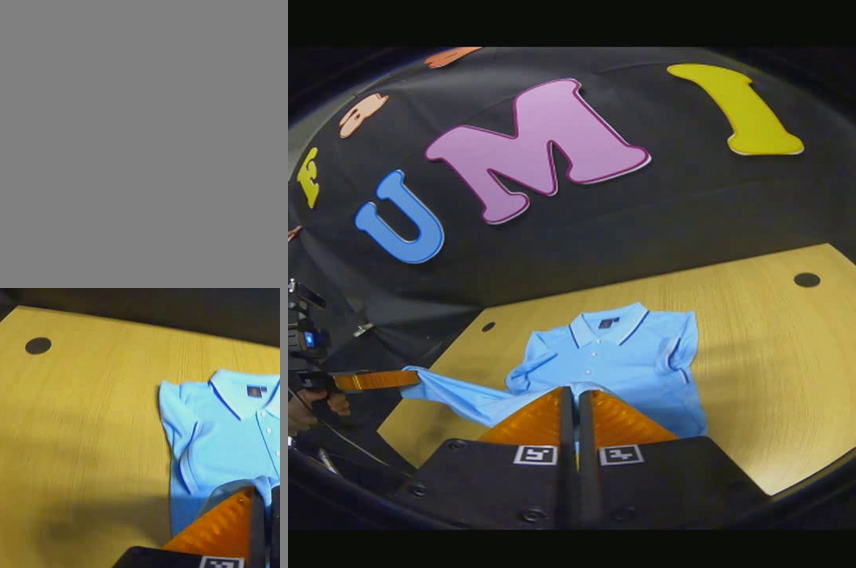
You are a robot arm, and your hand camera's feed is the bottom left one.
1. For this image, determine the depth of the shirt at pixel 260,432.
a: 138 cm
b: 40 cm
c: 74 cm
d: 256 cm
b
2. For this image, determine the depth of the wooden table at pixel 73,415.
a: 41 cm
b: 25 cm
a
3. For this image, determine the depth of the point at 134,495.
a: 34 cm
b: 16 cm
a
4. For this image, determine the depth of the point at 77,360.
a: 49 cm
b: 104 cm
a
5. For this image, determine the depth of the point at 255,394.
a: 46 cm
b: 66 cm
a
